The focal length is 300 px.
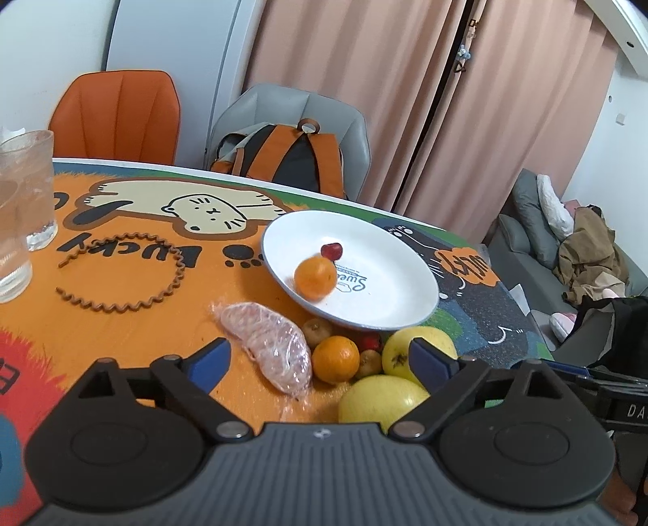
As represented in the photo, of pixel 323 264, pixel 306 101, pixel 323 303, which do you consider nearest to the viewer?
pixel 323 264

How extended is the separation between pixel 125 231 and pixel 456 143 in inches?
67.37

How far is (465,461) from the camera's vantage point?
0.046m

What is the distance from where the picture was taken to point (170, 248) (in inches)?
12.03

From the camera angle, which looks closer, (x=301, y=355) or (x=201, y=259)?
(x=301, y=355)

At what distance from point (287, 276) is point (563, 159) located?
2.495m

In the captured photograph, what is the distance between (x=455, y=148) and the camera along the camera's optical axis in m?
1.522

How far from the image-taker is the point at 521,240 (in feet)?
5.597

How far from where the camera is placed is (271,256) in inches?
11.63

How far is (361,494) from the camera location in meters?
0.042

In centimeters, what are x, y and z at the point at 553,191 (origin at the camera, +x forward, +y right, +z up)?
(183.5, 188.3, 63.0)

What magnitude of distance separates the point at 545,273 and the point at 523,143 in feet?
2.862

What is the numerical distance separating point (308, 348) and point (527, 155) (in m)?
2.162

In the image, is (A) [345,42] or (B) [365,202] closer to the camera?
(A) [345,42]

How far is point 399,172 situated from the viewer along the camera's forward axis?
159.6 cm

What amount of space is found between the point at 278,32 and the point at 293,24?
8.7cm

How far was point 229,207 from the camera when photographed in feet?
1.384

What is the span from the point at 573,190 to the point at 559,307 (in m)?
1.298

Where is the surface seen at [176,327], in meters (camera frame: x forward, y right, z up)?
(0.234, -0.124, -0.050)

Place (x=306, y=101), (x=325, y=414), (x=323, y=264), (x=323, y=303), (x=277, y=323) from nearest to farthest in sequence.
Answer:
(x=325, y=414)
(x=277, y=323)
(x=323, y=264)
(x=323, y=303)
(x=306, y=101)

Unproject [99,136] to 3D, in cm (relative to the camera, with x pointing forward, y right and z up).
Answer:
(72.9, -73.9, 44.1)

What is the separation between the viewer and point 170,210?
1.225ft
